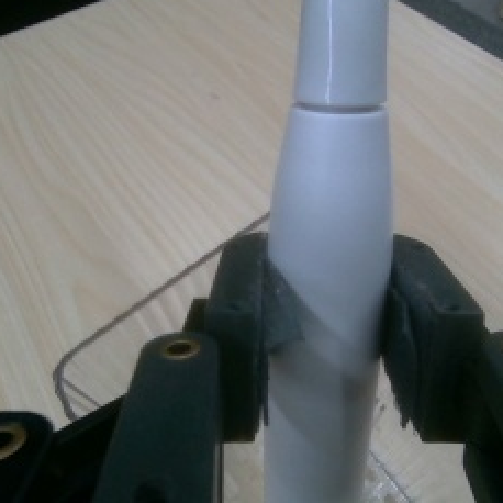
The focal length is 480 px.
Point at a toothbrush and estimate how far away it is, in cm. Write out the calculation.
Pixel: (328, 240)
Endpoints: (268, 238), (391, 240)
Span in pixels = sqrt((391 - 268)^2 + (240 - 238)^2) = 123 px
True span ≈ 2.2 cm
Depth = focal length * true span / span in pixels = 480 * 2.2 / 123 = 8.6 cm
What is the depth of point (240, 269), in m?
0.09
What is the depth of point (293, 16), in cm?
42.3
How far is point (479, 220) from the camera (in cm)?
28.9
